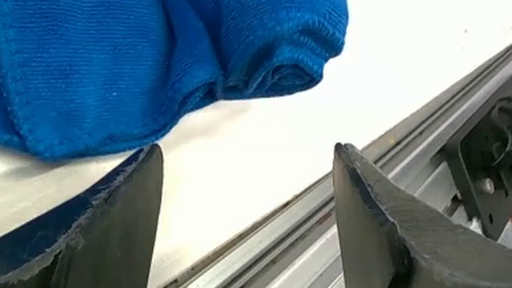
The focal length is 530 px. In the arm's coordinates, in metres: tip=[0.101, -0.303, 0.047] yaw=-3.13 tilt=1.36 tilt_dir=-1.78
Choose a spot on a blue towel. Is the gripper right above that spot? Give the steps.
Blue towel: at (99, 10)
Where the gripper would land: (157, 179)
Offset right in the picture ~ -0.038 m
Offset up in the picture ~ 0.042 m
Picture right, in the arm's axes = (cos(yaw), sin(yaw)) = (cos(-3.13), sin(-3.13)) = (-1.000, -0.012)
Picture up, in the arm's axes = (-sin(yaw), cos(yaw)) = (0.012, -1.000)
Move = offset right * picture right + offset up * picture up = -0.038 * (-1.000, -0.012) + 0.042 * (0.012, -1.000) = (0.039, -0.042) m
New position = tip + move = (0.101, -0.303) + (0.039, -0.042) = (0.140, -0.345) m
Length of the move = sqrt(0.039**2 + (-0.042)**2) = 0.057 m
Lined up (within 0.02 m)? 0.057 >= 0.02, so no
